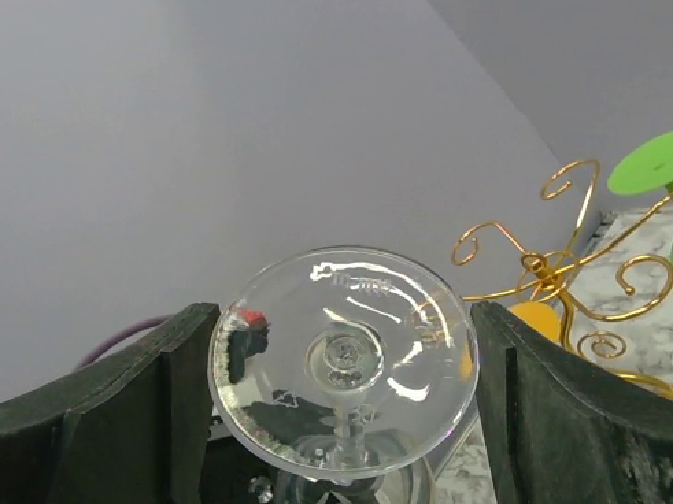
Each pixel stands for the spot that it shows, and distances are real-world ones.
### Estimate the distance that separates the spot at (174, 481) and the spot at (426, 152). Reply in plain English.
It's about 80.2 centimetres.

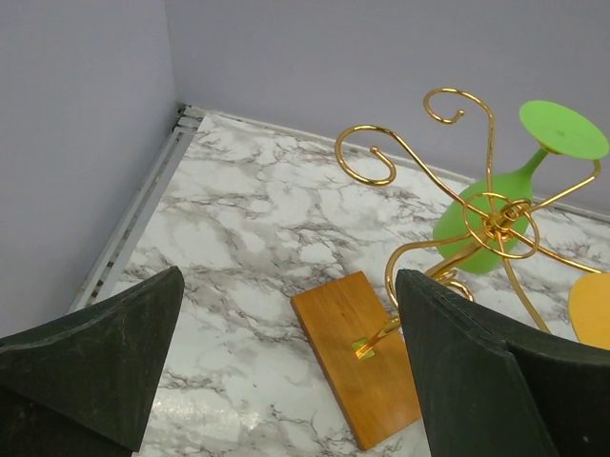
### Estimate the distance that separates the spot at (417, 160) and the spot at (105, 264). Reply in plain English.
It's about 47.8 centimetres.

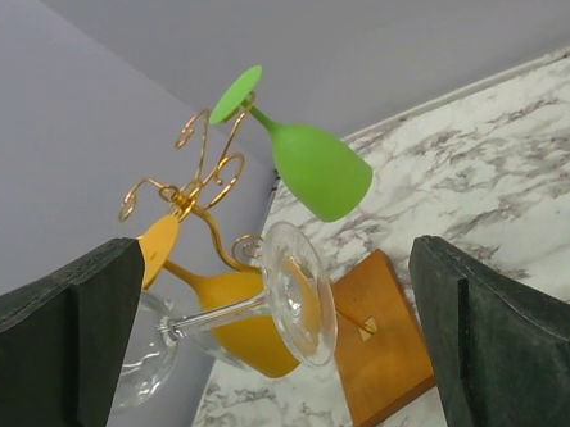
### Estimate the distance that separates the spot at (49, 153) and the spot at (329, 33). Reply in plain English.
It's about 50.5 centimetres.

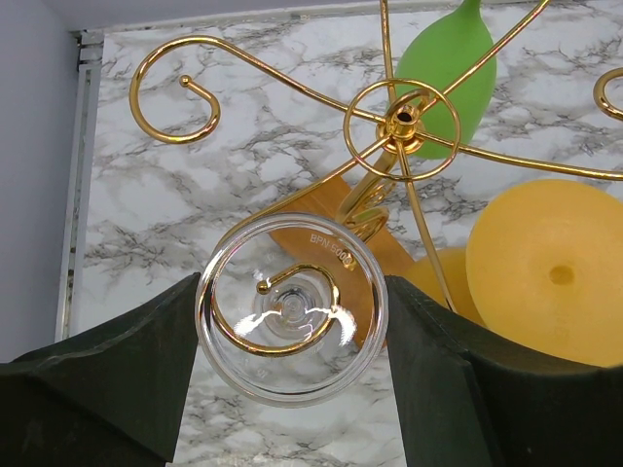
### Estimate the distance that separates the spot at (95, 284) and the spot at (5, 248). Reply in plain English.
It's about 10.8 centimetres.

